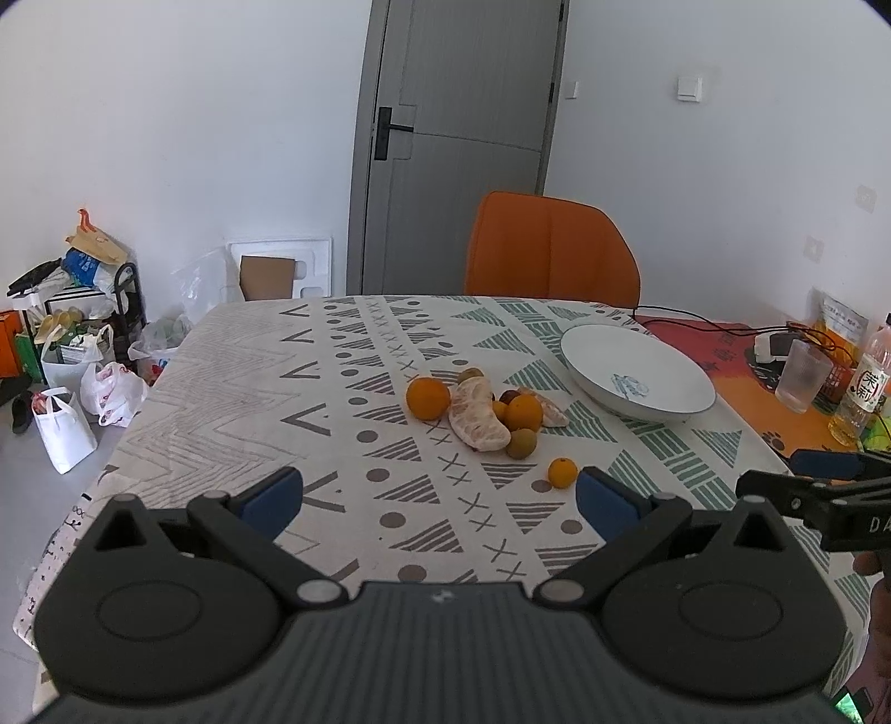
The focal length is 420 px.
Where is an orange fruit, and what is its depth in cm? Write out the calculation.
Position in the image: (428, 398)
Endpoints: (406, 399), (450, 399)
Span in the image = 450 - 406 = 44 px
Actual span ≈ 4.0 cm
Depth = focal length * actual span / span in the image = 420 * 4.0 / 44 = 38.2 cm
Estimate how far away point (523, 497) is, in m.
0.312
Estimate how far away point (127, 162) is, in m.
1.212
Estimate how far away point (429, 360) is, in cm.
46.6
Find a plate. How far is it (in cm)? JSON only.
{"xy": [632, 373], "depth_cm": 50.1}
